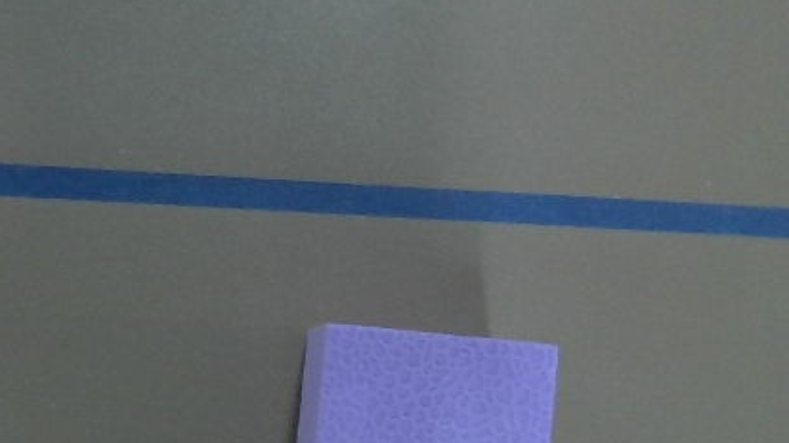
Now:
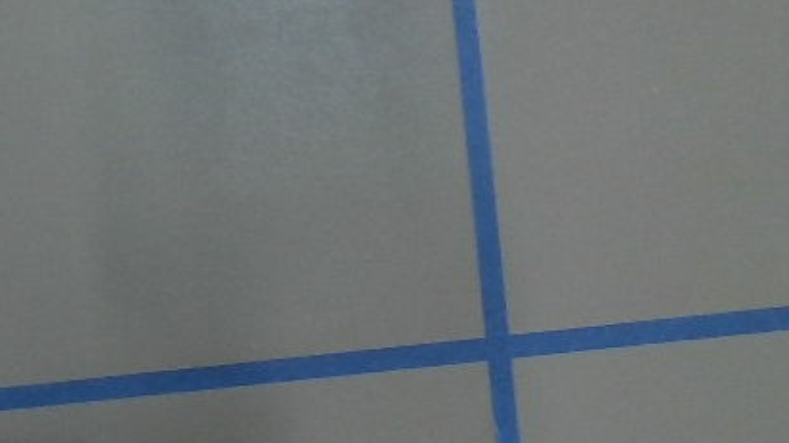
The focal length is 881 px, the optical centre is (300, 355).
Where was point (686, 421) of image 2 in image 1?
out of view
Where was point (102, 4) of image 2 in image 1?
out of view
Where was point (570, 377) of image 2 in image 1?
out of view
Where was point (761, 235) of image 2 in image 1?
out of view
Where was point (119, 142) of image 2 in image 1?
out of view
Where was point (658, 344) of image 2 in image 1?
out of view
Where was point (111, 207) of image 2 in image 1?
out of view
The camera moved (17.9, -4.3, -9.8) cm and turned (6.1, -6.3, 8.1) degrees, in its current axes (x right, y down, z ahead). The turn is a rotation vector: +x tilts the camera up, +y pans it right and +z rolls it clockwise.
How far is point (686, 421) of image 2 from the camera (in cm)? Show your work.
In image 1: out of view, so can't triangulate
Depth by eye: about 36.7 cm
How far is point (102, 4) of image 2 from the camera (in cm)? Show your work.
In image 1: out of view, so can't triangulate
Depth by eye: about 39.4 cm
